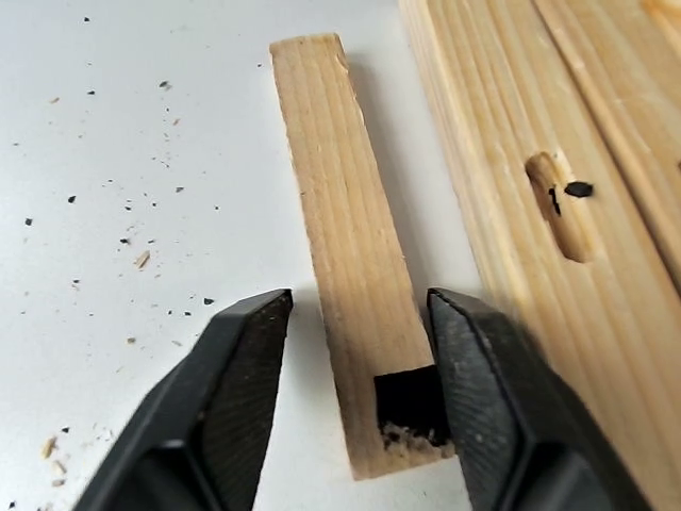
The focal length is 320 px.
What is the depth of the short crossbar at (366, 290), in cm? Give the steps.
Actual size ≈ 15.3 cm
Endpoints: (317, 35), (402, 470)
Size in pixels = sqrt((402 - 317)^2 + (470 - 35)^2) = 443 px
Distance = focal length * actual size / size in pixels = 320 * 15.3 / 443 = 11.1 cm
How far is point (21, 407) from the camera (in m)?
0.10
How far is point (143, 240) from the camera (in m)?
0.11
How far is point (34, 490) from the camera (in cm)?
9.0
